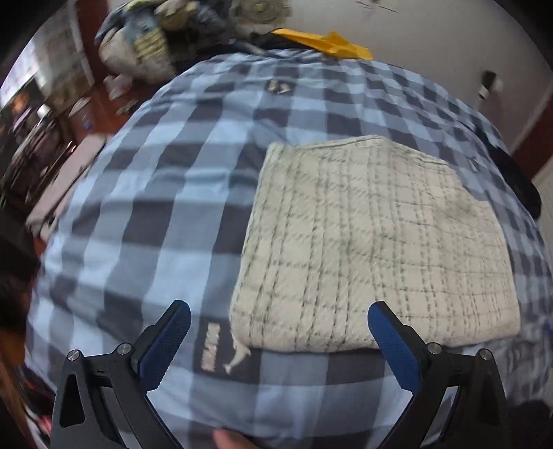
- what depth is the spot at pixel (399, 389) at
Give it in cm.
- around 17.2 centimeters
- Compute the depth of the spot at pixel (289, 286) in camera coordinates. Give it in cm.
- around 21.8 centimeters
- Say the depth of the spot at pixel (340, 86). Give it in cm.
- around 43.4 centimeters
- How far apart, point to point, are the spot at pixel (362, 130) and the spot at pixel (340, 86) in cm?
- around 19.9 centimeters
- how much behind the spot at pixel (341, 258) is the spot at pixel (362, 130)
Give it in cm.
- around 12.0 centimeters
- Where along the depth axis is the spot at pixel (230, 318), counting from the camera in cm?
- around 19.8 centimeters
